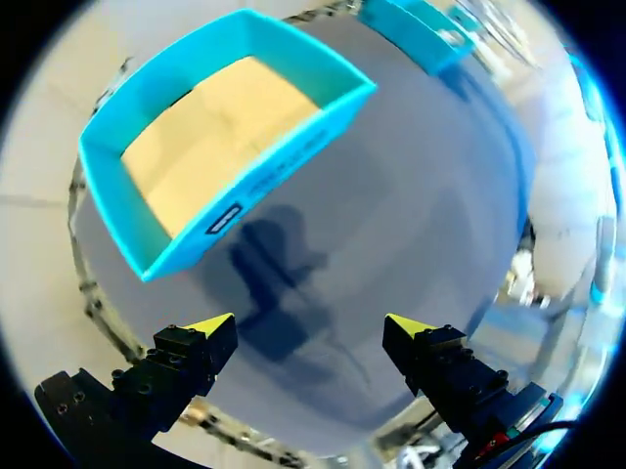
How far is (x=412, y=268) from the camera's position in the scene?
376mm

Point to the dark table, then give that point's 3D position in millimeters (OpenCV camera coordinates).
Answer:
(421, 187), at (228, -108, 379)

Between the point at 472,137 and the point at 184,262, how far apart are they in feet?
2.486

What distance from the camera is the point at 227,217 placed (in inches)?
9.96

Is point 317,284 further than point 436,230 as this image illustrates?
No

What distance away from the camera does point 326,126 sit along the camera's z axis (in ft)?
0.771

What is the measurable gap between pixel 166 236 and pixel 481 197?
28.71 inches

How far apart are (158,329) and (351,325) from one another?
0.376 metres

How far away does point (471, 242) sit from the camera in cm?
41.1

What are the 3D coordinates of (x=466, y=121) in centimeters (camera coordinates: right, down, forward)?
(46.7, -35.4, 41.7)

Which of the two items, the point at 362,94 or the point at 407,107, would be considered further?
the point at 407,107

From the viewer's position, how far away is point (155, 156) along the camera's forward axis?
282 millimetres

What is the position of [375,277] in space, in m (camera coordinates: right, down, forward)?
(0.116, 0.071, 0.361)

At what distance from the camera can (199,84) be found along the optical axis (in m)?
0.290

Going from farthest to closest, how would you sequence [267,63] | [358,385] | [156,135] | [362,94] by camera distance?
[358,385], [267,63], [156,135], [362,94]

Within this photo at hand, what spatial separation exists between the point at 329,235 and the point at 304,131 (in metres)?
0.187

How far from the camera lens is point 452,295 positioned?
1.313 feet

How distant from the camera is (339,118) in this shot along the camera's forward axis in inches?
9.54
